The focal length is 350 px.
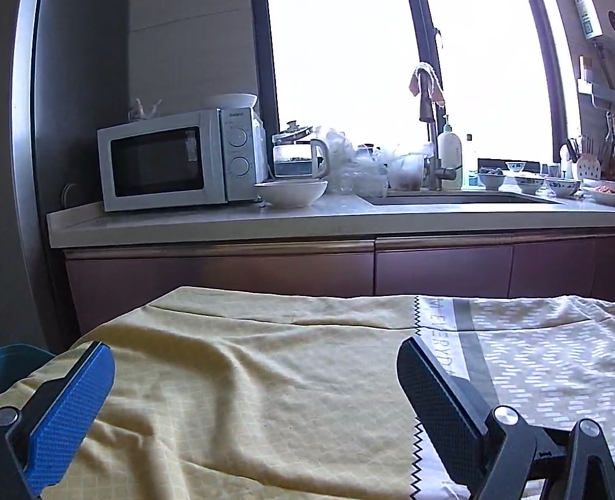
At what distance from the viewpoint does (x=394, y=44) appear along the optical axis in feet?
3.980

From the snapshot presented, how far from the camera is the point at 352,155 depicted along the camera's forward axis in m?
1.184

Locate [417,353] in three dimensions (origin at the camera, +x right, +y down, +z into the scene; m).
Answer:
(0.035, 0.031, 0.101)

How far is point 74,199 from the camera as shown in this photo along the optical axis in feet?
2.587

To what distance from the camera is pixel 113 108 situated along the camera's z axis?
0.994 metres

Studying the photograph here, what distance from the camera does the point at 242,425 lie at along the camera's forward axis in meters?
0.234

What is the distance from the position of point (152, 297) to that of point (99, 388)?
682 millimetres

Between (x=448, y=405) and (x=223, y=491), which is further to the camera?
(x=223, y=491)

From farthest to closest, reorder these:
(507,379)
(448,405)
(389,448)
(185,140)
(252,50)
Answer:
(252,50) → (185,140) → (507,379) → (389,448) → (448,405)

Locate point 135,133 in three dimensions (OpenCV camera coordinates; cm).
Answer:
(-45.1, -31.4, 81.5)

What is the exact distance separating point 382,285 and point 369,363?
40.0cm

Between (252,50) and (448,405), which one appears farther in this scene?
(252,50)

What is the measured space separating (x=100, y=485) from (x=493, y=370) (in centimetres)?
33.9

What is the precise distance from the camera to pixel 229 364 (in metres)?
0.305

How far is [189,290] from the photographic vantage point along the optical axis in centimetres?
52.2

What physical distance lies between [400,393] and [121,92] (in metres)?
1.271

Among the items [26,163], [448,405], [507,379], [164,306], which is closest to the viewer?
[448,405]

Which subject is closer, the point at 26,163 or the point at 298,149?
the point at 26,163

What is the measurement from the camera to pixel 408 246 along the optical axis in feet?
2.266

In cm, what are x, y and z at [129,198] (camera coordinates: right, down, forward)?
(-48.0, -14.2, 85.6)

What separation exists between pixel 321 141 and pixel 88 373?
1.101 meters

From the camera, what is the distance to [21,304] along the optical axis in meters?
0.617

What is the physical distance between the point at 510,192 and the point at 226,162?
3.263 feet
